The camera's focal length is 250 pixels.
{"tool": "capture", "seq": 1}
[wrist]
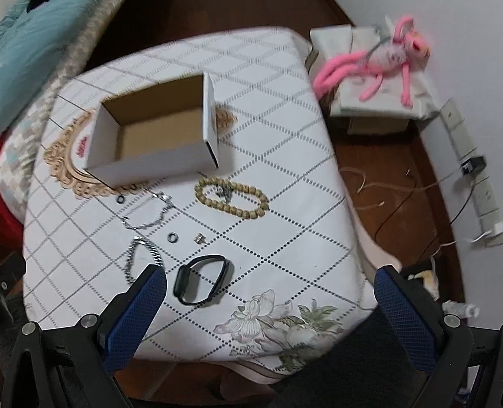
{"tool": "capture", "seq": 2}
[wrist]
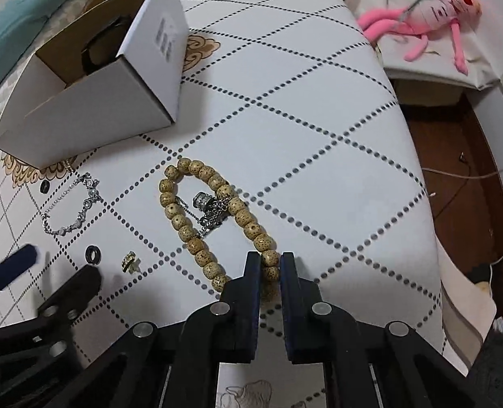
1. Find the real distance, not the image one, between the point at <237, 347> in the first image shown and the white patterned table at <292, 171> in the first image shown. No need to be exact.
About 234 mm
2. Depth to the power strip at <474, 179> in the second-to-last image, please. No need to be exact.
About 477 mm
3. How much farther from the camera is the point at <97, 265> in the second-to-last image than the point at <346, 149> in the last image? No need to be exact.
173 mm
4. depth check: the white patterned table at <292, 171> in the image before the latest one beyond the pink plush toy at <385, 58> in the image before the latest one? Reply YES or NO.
NO
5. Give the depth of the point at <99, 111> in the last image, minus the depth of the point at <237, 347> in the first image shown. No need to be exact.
-130 mm
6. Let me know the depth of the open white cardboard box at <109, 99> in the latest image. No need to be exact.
About 126 mm
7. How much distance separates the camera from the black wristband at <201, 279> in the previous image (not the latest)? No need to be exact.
About 295 mm
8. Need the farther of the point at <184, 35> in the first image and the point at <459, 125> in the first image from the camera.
The point at <184, 35> in the first image
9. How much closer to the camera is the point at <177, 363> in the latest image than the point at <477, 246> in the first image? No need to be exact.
438 mm
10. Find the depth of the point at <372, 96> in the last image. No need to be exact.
About 142 mm
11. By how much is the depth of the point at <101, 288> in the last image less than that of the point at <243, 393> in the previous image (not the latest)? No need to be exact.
304 mm
